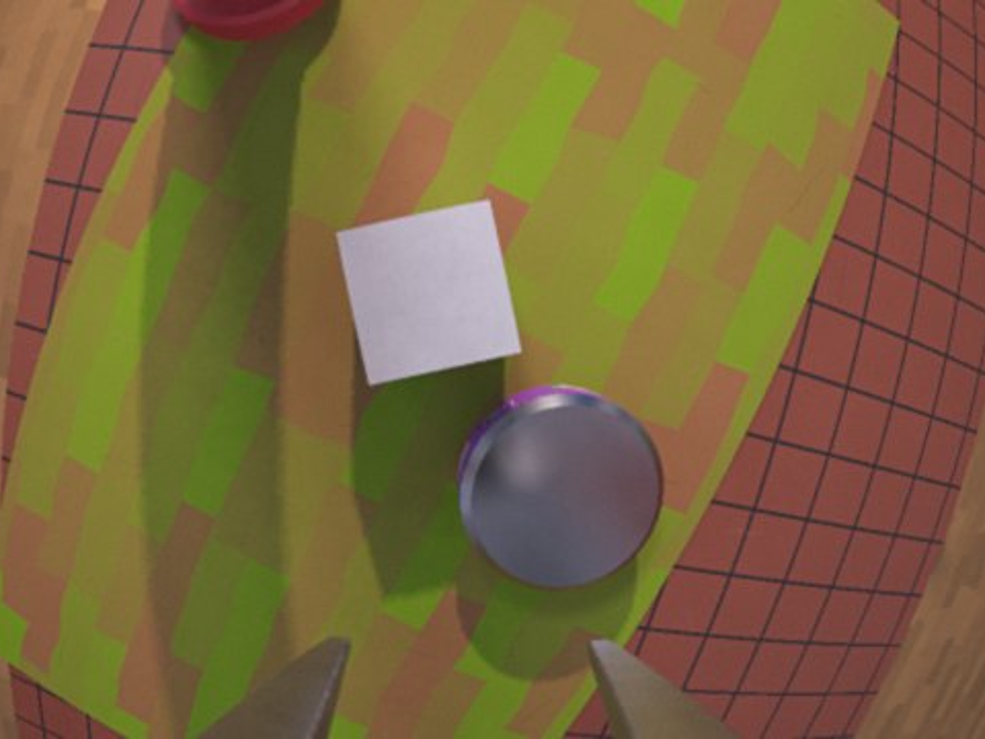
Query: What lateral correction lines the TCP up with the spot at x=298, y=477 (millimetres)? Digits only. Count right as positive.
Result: -75
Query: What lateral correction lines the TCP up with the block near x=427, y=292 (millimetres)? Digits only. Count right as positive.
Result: -13
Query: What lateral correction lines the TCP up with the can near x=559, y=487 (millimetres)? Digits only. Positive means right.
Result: +37
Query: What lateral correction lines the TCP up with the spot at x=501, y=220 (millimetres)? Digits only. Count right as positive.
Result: +16
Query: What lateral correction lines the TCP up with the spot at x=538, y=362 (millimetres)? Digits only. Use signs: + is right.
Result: +32
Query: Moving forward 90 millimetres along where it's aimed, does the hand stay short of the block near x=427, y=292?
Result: No.
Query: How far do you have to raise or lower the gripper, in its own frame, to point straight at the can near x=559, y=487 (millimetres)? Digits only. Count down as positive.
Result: -22
